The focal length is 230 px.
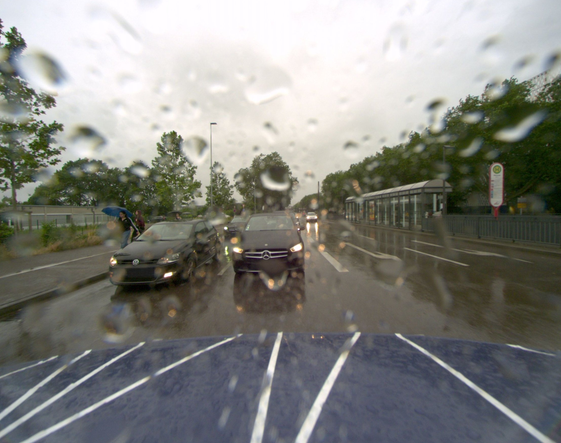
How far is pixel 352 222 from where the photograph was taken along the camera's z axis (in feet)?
89.9

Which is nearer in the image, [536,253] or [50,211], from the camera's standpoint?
[536,253]

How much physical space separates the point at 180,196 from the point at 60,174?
5667 centimetres

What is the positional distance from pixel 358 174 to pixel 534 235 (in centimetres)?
6321

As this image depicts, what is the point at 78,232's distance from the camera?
12.6 metres

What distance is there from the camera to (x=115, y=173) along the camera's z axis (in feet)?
195

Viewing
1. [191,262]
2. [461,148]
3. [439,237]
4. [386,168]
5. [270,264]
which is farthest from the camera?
[386,168]

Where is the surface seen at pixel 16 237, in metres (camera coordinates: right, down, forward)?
(-9.84, 0.57, 8.60)

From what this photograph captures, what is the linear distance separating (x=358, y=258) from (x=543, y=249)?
597 centimetres

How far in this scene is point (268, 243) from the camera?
544 cm

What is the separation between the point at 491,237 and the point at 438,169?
4125cm

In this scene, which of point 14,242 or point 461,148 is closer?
point 14,242

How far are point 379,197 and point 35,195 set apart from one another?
81.5 m

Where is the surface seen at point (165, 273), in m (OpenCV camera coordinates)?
(-2.29, 1.03, 4.60)

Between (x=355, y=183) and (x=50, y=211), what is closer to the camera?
(x=50, y=211)

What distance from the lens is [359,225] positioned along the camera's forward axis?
23.1 m

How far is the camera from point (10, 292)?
490 centimetres

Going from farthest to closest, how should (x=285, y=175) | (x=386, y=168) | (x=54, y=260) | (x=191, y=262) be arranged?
(x=285, y=175), (x=386, y=168), (x=54, y=260), (x=191, y=262)

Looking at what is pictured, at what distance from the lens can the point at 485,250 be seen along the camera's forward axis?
333 inches

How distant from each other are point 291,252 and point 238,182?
202ft

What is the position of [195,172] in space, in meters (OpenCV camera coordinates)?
(-7.74, -4.45, 20.89)

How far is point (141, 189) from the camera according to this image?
5547 centimetres

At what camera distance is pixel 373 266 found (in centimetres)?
673
